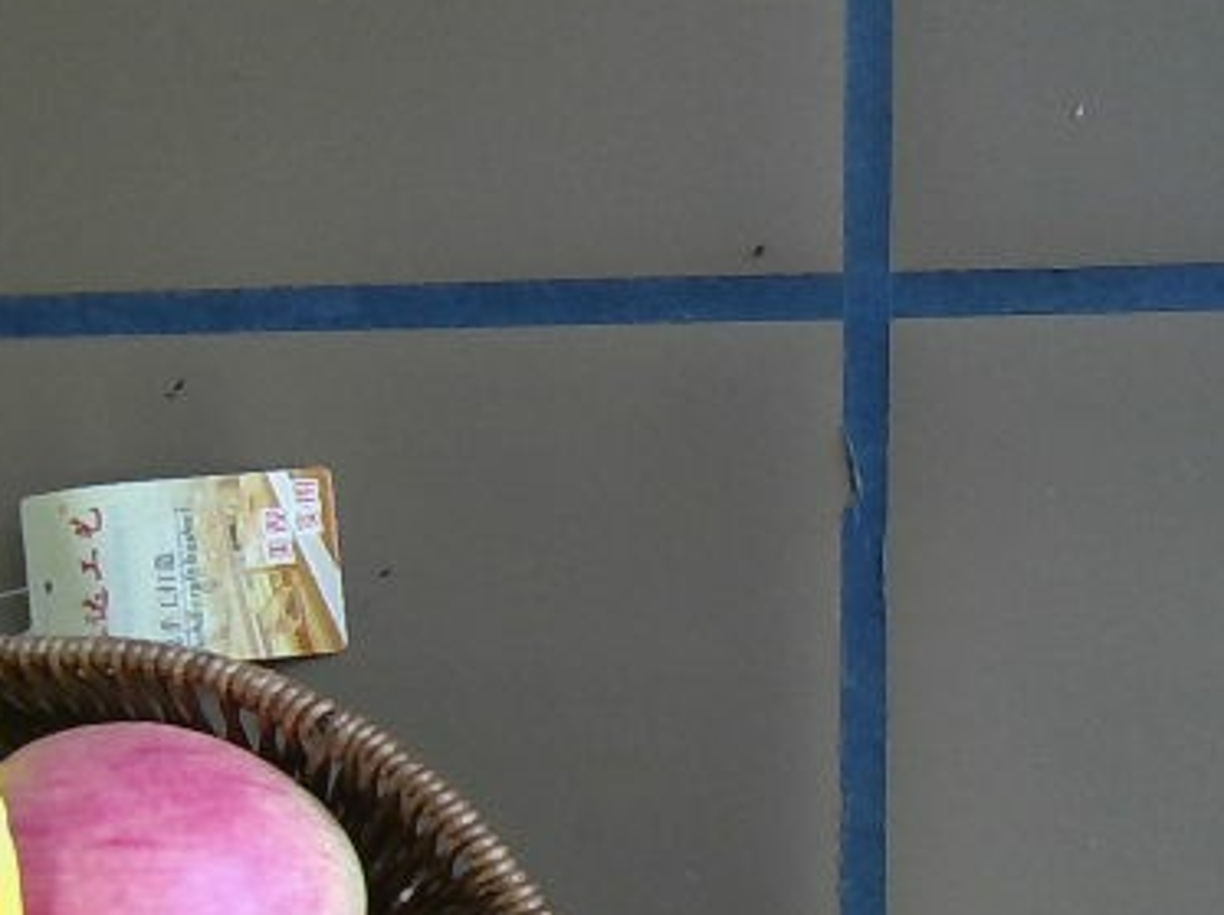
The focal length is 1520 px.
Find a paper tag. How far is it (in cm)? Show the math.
Location: (221, 565)
Edge pixels: (30, 585), (340, 558)
Apparent size = √((340 − 30)² + (585 − 558)²) = 311 px
Physical size ≈ 7.1 cm
Depth = focal length × physical size ÷ apparent size = 1520 × 7.1 ÷ 311 = 34.7 cm
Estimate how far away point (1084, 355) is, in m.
0.323
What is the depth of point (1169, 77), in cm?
31.9
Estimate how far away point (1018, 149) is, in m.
0.323
